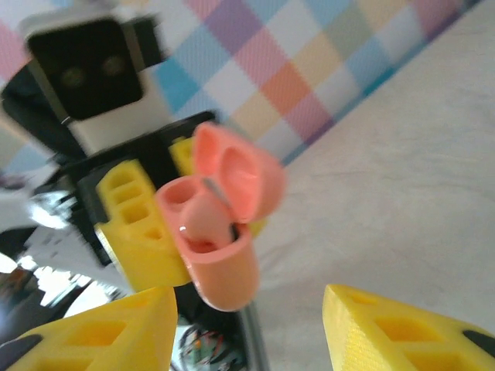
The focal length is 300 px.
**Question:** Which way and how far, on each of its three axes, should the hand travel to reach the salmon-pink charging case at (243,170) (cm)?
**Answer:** Left 0.2 cm, up 3.4 cm and forward 2.1 cm

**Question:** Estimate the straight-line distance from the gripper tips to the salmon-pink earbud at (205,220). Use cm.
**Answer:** 2.9 cm

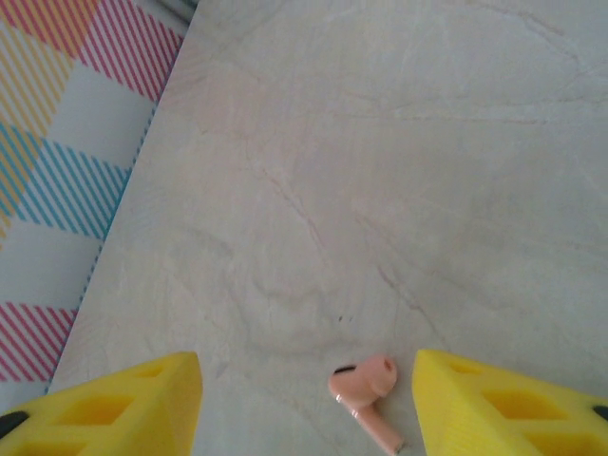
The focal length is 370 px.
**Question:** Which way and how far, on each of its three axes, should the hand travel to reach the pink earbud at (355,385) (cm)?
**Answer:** Right 1.7 cm, down 2.7 cm and forward 1.9 cm

